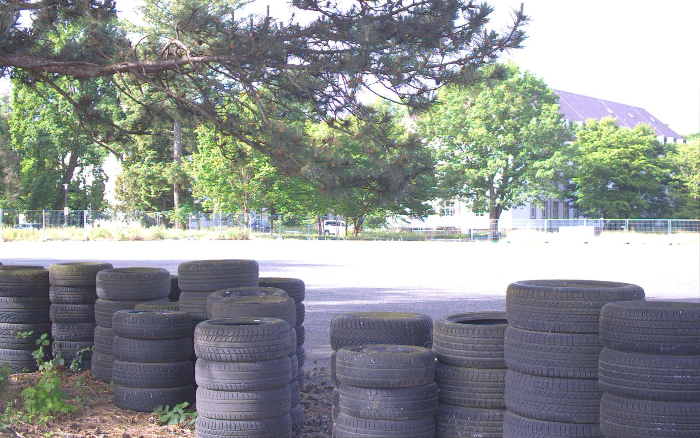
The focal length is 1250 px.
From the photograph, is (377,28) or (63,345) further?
(63,345)

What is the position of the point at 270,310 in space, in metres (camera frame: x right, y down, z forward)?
(-0.53, 0.65, 8.54)

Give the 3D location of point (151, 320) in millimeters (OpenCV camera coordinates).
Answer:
(-1460, 782, 9307)

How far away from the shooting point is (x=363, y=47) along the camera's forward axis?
9968mm

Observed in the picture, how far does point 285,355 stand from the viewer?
7956 millimetres

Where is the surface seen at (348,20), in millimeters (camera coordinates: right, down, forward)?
(8, -1729, 11205)

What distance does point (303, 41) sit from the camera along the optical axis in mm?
10963

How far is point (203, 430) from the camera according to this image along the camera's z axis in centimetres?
882

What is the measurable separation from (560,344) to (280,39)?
5235 millimetres

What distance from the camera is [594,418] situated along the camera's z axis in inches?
252

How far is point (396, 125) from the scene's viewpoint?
412 inches

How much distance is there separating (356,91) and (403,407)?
3.28 m

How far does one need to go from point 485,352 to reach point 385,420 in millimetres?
685

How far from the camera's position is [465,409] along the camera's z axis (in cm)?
714

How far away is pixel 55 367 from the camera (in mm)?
11381

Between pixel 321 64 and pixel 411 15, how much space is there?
43.8 inches

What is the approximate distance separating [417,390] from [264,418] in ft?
4.64

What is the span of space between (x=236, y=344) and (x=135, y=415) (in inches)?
73.1

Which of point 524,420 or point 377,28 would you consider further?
point 377,28

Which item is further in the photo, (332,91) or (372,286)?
(372,286)

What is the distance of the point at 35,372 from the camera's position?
1150cm

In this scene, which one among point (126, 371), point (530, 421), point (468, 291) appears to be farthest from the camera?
point (468, 291)

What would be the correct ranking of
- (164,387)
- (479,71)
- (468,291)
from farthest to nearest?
1. (468,291)
2. (479,71)
3. (164,387)
